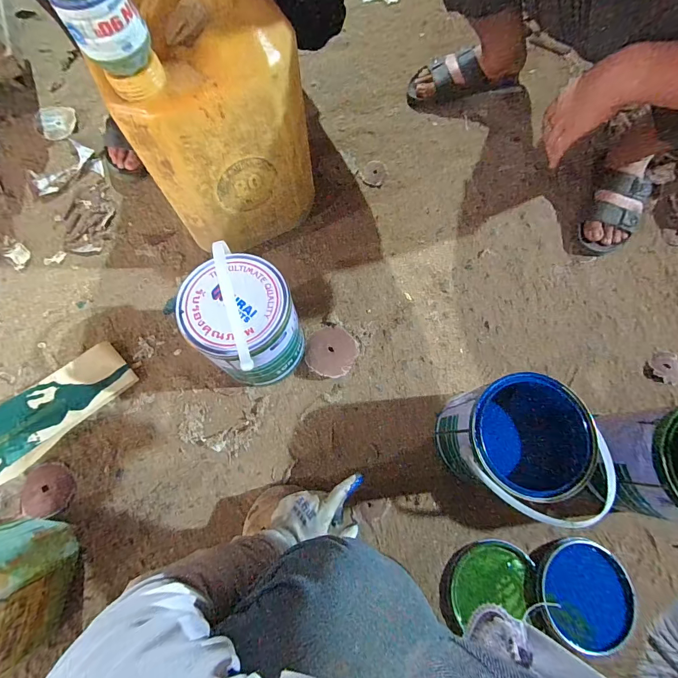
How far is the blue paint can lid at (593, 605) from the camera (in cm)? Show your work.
Edge pixels: (586, 539), (587, 658)
Physical size ≈ 18.5 cm
Apparent size = √((587 − 586)² + (658 − 539)²) = 119 px
Focal length ≈ 360 px
Distance from the camera = focal length × physical size ÷ apparent size = 360 × 18.5 ÷ 119 = 56.0 cm
